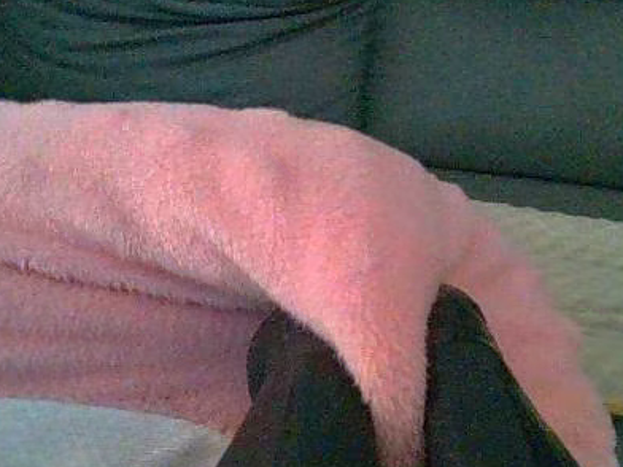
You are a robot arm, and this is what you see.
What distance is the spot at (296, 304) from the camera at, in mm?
76

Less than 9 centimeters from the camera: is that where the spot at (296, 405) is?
yes

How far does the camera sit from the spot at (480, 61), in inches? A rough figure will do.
32

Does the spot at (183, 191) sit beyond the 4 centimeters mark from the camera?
yes

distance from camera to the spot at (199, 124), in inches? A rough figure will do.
4

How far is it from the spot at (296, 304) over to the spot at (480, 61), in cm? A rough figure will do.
80

